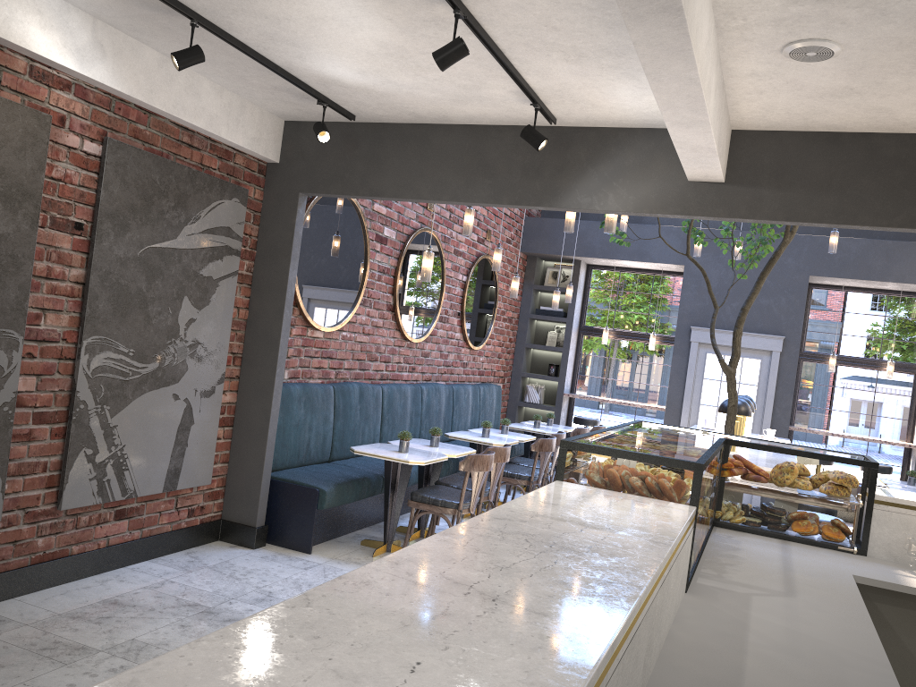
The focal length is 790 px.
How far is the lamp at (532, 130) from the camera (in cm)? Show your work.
Opposite edges: (538, 108), (521, 138)
Actual span ≈ 19.0 cm
Span in pixels = √((538 − 521)² + (138 − 108)²) = 34 px
Depth = focal length × actual span / span in pixels = 790 × 19.0 / 34 = 441.5 cm
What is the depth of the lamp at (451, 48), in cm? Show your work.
Opposite edges: (460, 14), (435, 61)
Actual span ≈ 22.2 cm
Span in pixels = √((460 − 435)² + (61 − 14)²) = 53 px
Depth = focal length × actual span / span in pixels = 790 × 22.2 / 53 = 330.9 cm
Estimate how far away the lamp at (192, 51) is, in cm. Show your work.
Opposite edges: (191, 21), (201, 63)
Actual span ≈ 20.8 cm
Span in pixels = √((201 − 191)² + (63 − 21)²) = 43 px
Depth = focal length × actual span / span in pixels = 790 × 20.8 / 43 = 382.1 cm
